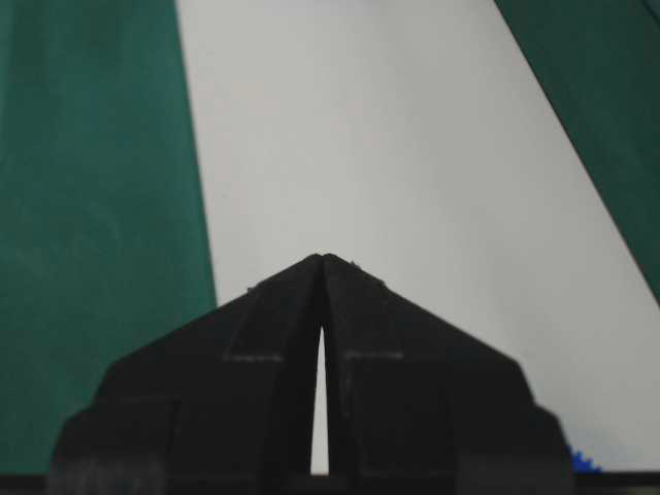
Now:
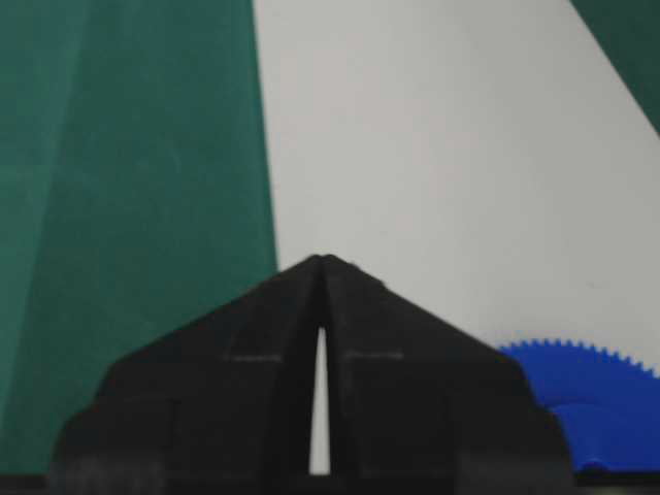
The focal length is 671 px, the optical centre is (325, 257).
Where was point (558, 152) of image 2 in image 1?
[497, 202]
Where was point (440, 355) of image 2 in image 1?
on the gripper
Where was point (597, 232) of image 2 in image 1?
[535, 290]
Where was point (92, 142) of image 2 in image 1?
[33, 220]
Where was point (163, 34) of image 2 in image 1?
[95, 85]
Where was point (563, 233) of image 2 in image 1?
[504, 294]
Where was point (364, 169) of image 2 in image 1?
[310, 234]
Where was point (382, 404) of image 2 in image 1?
on the gripper
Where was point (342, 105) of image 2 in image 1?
[284, 161]
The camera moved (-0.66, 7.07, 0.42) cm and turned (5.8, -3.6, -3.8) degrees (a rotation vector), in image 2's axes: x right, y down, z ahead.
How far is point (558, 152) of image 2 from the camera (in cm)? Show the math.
In image 1: (497, 202)
Lens distortion: small
Without the rotation = (497, 202) rotated by (-5.8, 3.6, 3.8) degrees = (543, 283)
Parallax in y = 283 - 152 = 131 px
Pixels from centre = 283 - 257 = 26 px
Depth = (focal length * move down - pixels from centre * move ahead) / parallax = (671 * 7.07 - 26 * 0.42) / 131 = (4743.97 - 10.92) / 131 = 4733.05 / 131 = 36.1 cm
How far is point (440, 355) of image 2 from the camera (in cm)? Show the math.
In image 1: it moves with the camera, so can't triangulate
Depth ~ 8.8 cm
